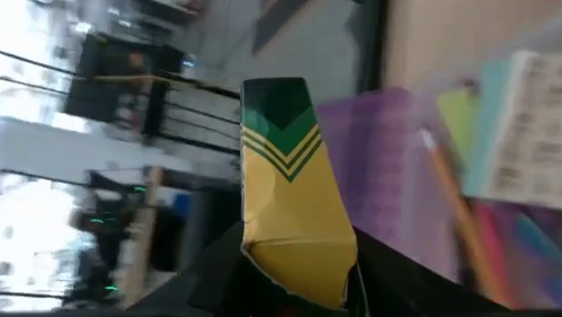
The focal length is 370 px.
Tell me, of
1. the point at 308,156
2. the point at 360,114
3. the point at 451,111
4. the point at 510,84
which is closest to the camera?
the point at 308,156

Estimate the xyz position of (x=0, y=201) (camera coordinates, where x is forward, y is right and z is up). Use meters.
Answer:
(2.818, -2.295, -0.348)

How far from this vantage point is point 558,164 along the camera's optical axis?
180 millimetres

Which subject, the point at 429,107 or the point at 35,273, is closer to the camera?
the point at 429,107

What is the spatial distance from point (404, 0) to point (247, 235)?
1.149ft

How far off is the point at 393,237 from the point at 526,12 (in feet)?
0.566

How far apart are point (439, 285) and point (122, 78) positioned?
3.315 metres

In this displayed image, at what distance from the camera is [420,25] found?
33.3cm

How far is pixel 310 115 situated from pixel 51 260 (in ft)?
11.440

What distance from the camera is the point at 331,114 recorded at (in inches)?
13.46

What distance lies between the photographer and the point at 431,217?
24.3 centimetres

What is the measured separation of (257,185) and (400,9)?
33.4cm

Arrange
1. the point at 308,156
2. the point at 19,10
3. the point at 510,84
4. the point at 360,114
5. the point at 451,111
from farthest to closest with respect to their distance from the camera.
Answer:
the point at 19,10 → the point at 360,114 → the point at 451,111 → the point at 510,84 → the point at 308,156

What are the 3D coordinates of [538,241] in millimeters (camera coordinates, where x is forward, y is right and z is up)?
(189, 130, -42)

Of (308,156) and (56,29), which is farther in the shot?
(56,29)

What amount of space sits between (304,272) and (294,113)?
0.192 ft

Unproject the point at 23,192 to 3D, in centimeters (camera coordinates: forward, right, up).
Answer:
(288.1, -214.5, -27.9)

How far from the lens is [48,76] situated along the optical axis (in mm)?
3099

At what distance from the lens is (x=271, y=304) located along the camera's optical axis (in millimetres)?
84

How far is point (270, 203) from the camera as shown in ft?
0.295

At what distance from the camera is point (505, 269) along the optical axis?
0.200 m

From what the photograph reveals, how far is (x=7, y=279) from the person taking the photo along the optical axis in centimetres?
277.4

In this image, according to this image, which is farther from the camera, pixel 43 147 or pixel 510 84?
pixel 43 147
